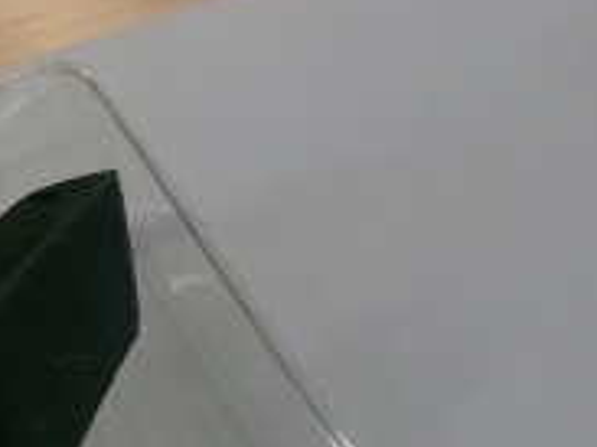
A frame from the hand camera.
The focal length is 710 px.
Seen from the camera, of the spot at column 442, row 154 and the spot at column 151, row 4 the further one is the spot at column 151, row 4.
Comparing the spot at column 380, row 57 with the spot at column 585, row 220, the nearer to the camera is the spot at column 585, row 220.
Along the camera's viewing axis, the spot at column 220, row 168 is 292 millimetres out.
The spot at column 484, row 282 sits 251 millimetres from the camera.
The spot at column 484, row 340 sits 235 millimetres from the camera.
